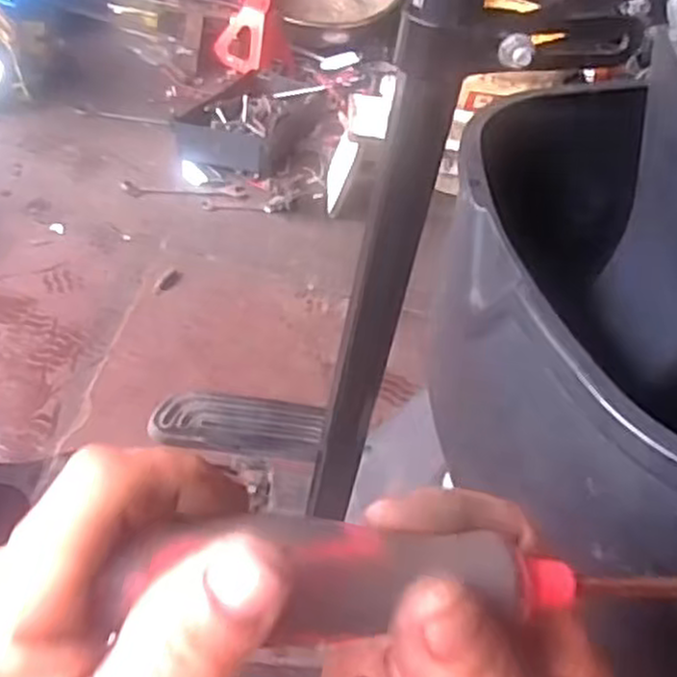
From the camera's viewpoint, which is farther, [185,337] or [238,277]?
[238,277]

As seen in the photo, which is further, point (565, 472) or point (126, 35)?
point (126, 35)

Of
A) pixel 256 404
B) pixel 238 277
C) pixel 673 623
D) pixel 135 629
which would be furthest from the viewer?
pixel 238 277

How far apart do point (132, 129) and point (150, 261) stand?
0.441m

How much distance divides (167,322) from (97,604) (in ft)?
3.483

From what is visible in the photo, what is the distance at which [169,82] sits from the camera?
70.10 inches

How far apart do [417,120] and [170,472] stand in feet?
0.514

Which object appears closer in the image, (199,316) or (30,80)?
(199,316)

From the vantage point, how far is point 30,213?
1332 mm

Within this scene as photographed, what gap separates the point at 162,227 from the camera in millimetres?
1401

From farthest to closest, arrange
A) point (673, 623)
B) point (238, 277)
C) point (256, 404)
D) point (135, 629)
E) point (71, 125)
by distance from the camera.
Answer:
1. point (71, 125)
2. point (238, 277)
3. point (256, 404)
4. point (673, 623)
5. point (135, 629)

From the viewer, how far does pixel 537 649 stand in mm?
214

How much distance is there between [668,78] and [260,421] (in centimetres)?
50.7

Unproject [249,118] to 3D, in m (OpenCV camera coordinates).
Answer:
(-0.190, -0.470, 1.574)

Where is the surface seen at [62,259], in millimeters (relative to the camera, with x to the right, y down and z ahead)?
(-484, -137, 1280)

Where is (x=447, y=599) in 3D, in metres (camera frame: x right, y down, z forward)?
(0.023, 0.057, 0.187)

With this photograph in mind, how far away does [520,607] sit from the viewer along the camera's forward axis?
21.1cm

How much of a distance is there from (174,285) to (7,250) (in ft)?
0.979

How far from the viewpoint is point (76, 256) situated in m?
1.294

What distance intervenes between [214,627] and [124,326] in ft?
3.517

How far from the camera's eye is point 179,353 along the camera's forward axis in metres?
1.142

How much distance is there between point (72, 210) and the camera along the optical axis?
4.501 feet

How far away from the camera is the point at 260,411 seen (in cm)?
73.8
